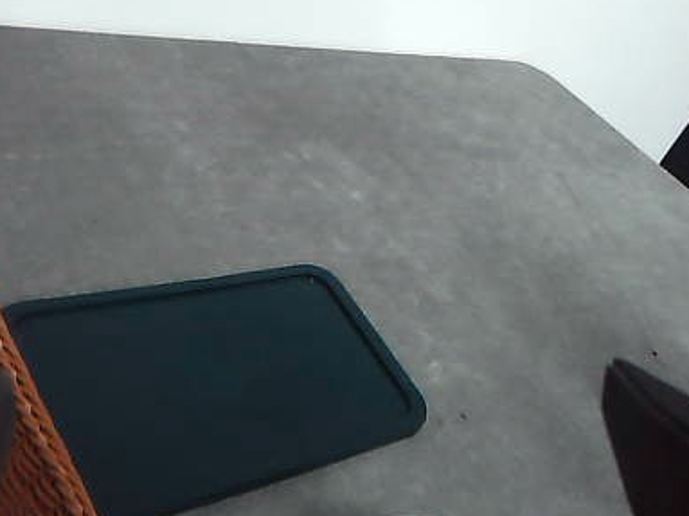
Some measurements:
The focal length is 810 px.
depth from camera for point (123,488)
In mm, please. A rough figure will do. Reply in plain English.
From the lens, point (123,488) is about 455 millimetres away.
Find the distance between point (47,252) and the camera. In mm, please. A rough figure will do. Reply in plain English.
Relative to the camera, point (47,252) sits at a depth of 566 millimetres.
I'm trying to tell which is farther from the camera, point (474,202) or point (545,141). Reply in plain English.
Checking point (474,202) against point (545,141), the farther from the camera turns out to be point (545,141).
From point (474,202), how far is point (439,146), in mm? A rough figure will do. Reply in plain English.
The distance of point (474,202) from point (439,146) is about 100 millimetres.
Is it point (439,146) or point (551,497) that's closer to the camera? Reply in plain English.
Of point (439,146) and point (551,497), the one in front from the camera's view is point (551,497).
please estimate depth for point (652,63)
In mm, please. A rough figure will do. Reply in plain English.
Point (652,63) has a depth from the camera of 1400 millimetres.
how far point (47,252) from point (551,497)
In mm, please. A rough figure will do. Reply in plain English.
Straight-line distance, point (47,252) to point (551,497): 389 millimetres.
